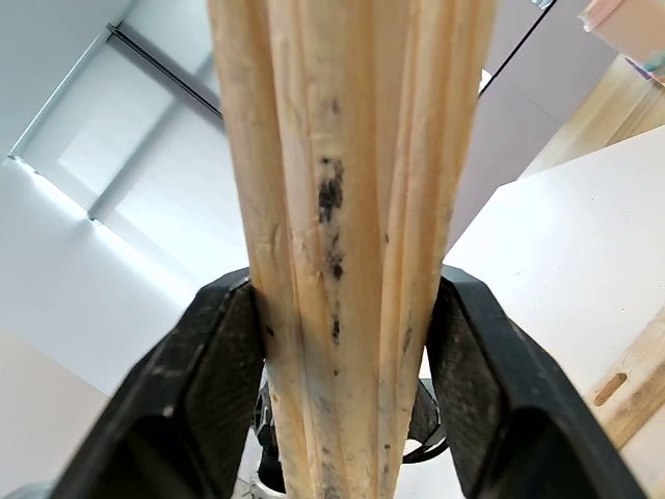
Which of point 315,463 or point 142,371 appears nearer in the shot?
point 142,371

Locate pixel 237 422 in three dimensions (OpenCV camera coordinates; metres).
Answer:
(-0.022, 0.035, 0.068)

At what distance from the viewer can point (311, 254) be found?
64mm

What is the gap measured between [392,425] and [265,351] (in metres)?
0.041

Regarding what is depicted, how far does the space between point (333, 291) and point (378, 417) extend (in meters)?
0.041

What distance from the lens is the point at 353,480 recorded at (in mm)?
98

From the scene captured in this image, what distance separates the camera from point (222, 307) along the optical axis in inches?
2.55

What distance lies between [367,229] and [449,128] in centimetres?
2.4

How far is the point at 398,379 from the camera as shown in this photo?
0.255 ft

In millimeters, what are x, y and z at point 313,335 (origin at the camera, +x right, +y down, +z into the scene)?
(-6, 17, 72)

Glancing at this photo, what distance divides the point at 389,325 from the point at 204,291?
0.137ft

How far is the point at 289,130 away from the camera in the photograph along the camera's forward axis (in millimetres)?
59

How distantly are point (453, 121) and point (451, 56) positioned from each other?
0.034ft

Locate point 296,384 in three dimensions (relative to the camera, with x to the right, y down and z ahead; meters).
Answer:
(-0.011, 0.032, 0.083)

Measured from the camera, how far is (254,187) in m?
0.065

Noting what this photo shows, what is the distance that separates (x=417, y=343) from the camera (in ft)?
0.243

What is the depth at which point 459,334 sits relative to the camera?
64 millimetres

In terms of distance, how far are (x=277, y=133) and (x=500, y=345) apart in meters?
0.057

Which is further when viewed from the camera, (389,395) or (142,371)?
(389,395)

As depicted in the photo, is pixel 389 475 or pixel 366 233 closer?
pixel 366 233

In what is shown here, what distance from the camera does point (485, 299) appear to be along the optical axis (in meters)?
0.066
